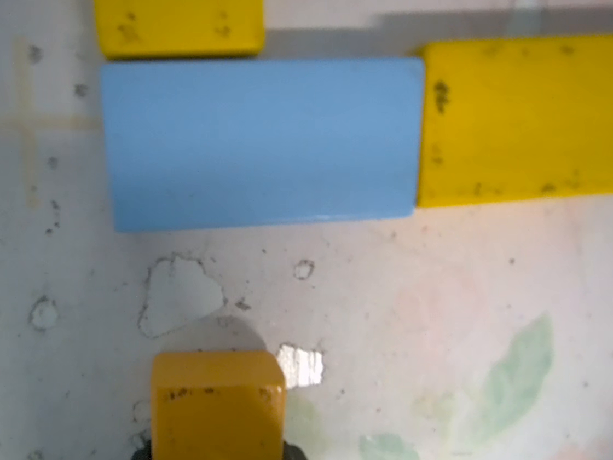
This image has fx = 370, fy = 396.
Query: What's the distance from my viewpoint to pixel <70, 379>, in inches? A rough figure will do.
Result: 3
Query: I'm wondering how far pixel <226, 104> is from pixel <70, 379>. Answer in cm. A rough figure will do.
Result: 7
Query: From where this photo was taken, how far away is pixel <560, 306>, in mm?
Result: 114
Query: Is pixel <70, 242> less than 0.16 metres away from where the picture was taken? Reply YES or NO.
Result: YES
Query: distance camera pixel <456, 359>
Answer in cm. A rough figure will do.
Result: 11
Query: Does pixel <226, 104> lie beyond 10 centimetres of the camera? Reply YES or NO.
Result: NO
